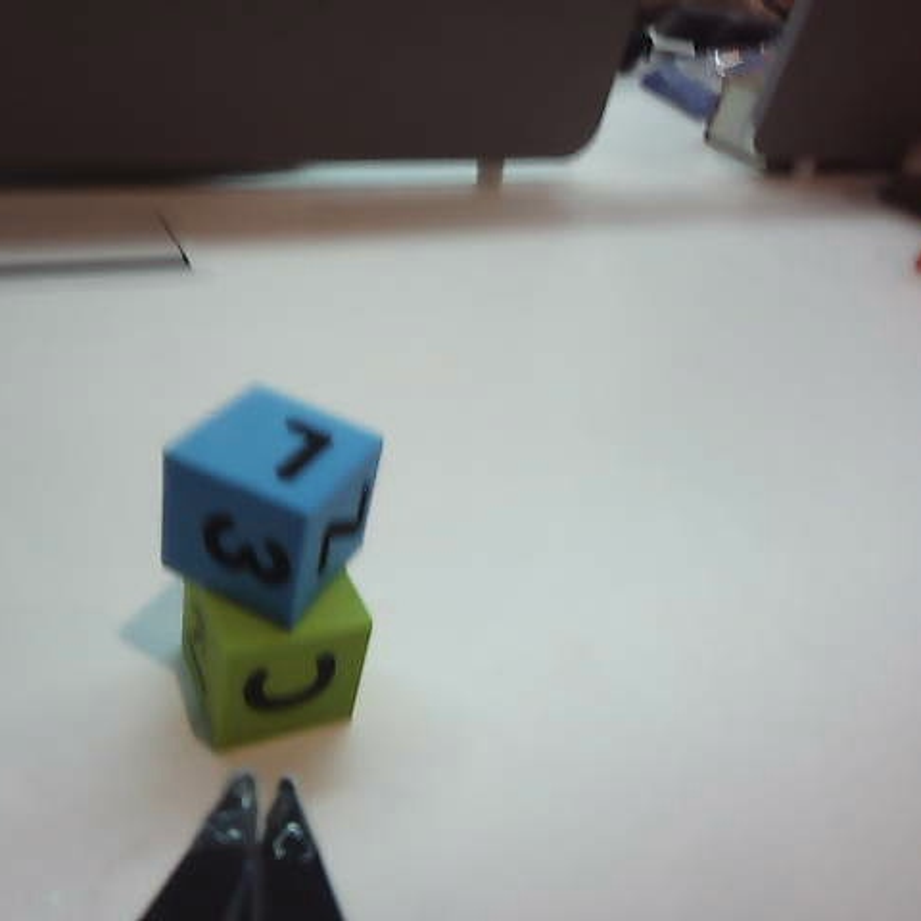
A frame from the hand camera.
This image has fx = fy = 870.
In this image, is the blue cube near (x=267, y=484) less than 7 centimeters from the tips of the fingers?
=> no
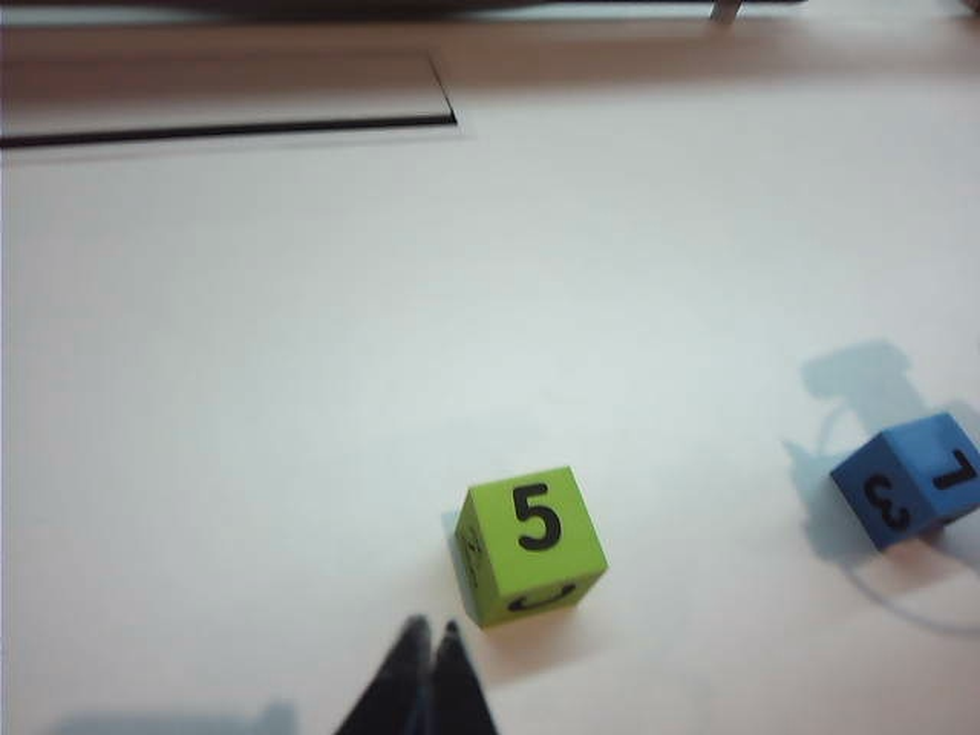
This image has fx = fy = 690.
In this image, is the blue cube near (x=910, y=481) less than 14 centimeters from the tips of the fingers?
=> no
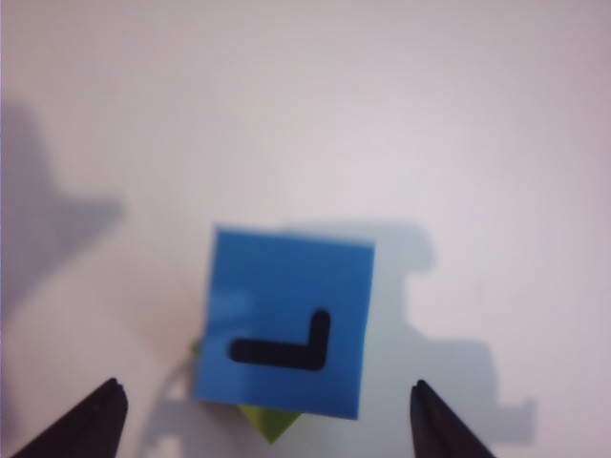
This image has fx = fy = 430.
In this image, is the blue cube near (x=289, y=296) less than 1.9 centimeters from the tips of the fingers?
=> no
